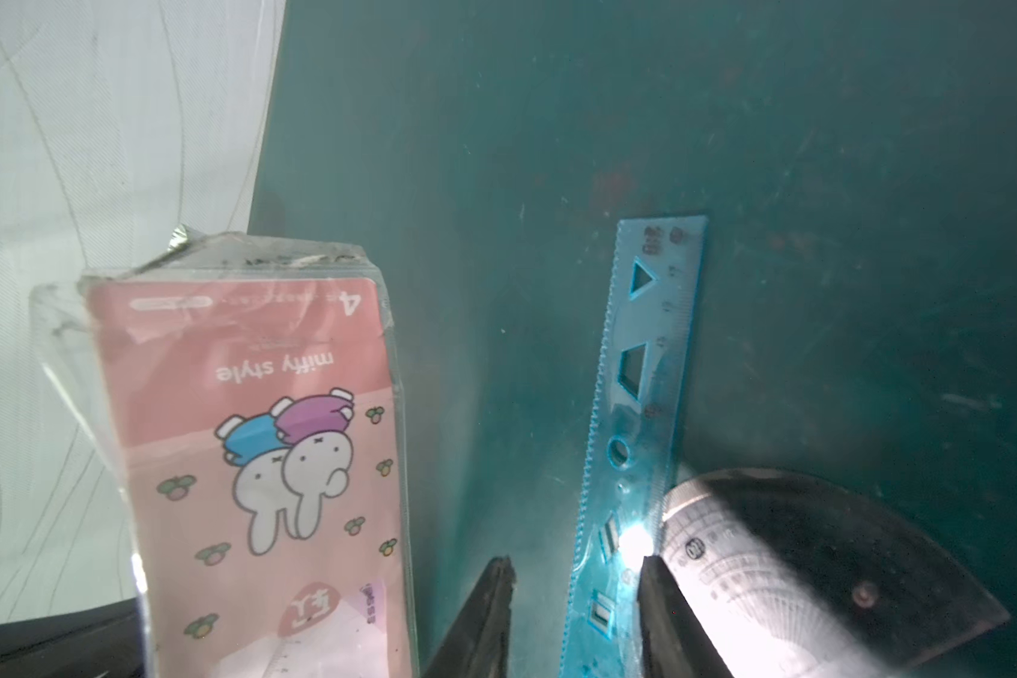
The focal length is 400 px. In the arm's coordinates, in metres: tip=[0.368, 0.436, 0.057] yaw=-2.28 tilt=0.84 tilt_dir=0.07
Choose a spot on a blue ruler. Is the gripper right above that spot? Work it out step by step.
Blue ruler: pixel (628, 471)
Where the gripper would land: (647, 535)
Gap right in the picture ~ -0.006 m
Gap up in the picture ~ 0.018 m
Picture right, in the arm's axes = (cos(yaw), sin(yaw)) = (cos(-2.28), sin(-2.28)) = (-0.651, -0.759)
Picture up, in the arm's axes = (-sin(yaw), cos(yaw)) = (0.759, -0.651)
Move = gap right * picture right + gap up * picture up = -0.006 * (-0.651, -0.759) + 0.018 * (0.759, -0.651) = (0.018, -0.007) m
Target = tip + move = (0.368, 0.436) + (0.018, -0.007) = (0.386, 0.429) m
Distance to move = sqrt(0.018**2 + (-0.007)**2) = 0.019 m
Lined up (within 0.02 m)? 0.019 < 0.02, so yes
